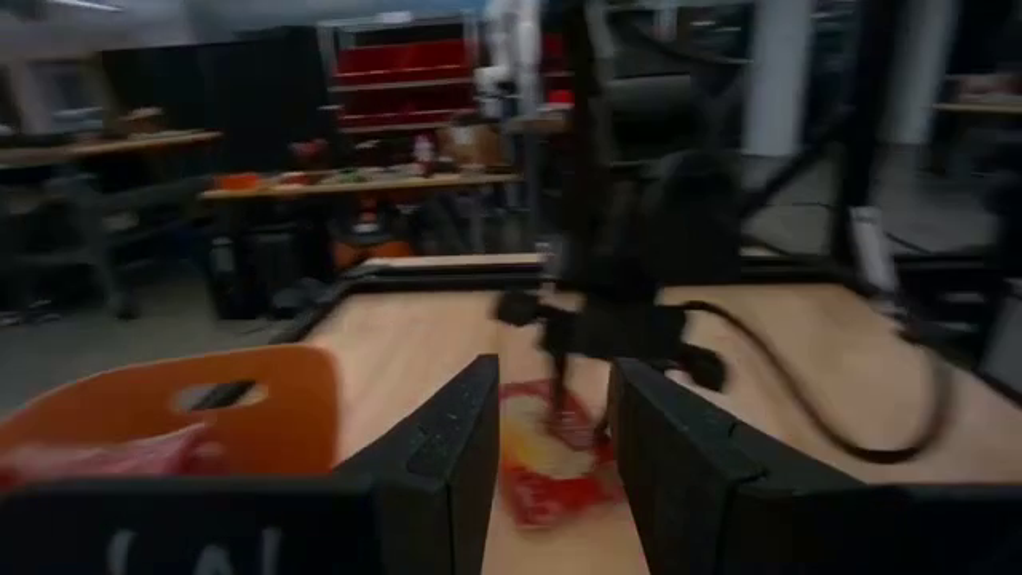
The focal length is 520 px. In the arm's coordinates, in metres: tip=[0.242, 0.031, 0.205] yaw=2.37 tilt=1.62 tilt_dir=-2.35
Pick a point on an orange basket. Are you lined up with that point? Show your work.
Orange basket: at (118, 406)
Going straight down, the gripper lands: below the picture
Error right in the picture: about -0.284 m
Error up in the picture: about 0.208 m
Picture right, in the arm's axes = (cos(yaw), sin(yaw)) = (cos(2.37), sin(2.37)) = (-0.717, 0.697)
Picture up, in the arm's axes = (-sin(yaw), cos(yaw)) = (-0.697, -0.717)
Move = error right * picture right + error up * picture up = -0.284 * (-0.717, 0.697) + 0.208 * (-0.697, -0.717) = (0.059, -0.347) m
New position = tip + move = (0.242, 0.031) + (0.059, -0.347) = (0.301, -0.316) m
Distance to move = sqrt(0.059^2 + (-0.347)^2) = 0.352 m
Lined up (within 0.02 m)? 0.352 >= 0.02, so no
